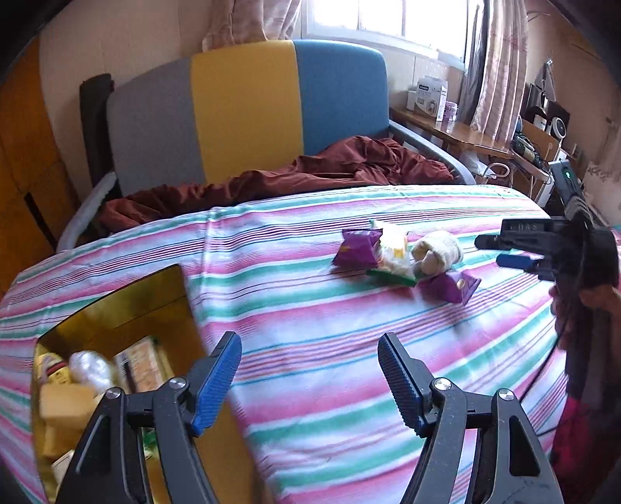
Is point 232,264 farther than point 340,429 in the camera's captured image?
Yes

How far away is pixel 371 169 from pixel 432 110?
2.640 ft

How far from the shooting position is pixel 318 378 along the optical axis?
0.197 meters

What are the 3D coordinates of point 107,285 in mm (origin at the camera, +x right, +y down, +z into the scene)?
(-306, 21, 266)

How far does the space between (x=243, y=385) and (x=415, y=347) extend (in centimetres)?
17.2

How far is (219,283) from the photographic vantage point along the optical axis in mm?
274

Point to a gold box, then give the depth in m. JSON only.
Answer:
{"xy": [117, 295], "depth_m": 0.198}

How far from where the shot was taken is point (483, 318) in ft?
0.774

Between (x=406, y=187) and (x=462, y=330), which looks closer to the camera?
(x=462, y=330)

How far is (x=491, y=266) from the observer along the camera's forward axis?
0.967 ft

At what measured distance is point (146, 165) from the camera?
673 mm

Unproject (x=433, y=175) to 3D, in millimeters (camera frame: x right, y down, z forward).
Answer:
(349, -268, 560)

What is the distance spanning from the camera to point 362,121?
2.535 feet

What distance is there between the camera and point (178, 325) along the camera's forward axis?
229 mm

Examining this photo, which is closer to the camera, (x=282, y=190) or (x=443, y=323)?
(x=443, y=323)

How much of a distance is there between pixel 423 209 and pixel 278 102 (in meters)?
0.640

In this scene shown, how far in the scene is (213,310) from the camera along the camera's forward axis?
0.808 ft

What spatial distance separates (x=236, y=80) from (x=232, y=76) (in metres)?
0.023
